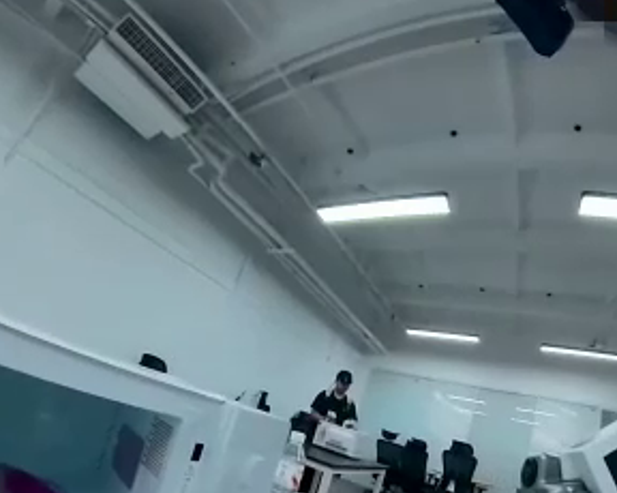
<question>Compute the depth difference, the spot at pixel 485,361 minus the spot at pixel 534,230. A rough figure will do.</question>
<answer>1.6m</answer>
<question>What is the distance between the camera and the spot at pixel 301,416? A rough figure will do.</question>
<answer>4.3m</answer>
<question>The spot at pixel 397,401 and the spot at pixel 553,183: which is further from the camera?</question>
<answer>The spot at pixel 397,401</answer>
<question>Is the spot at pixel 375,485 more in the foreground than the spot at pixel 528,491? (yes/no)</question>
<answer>No</answer>
